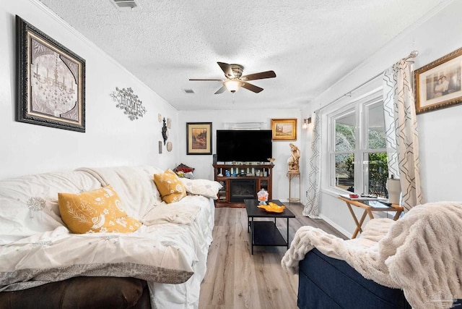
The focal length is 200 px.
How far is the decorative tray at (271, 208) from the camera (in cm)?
251.4
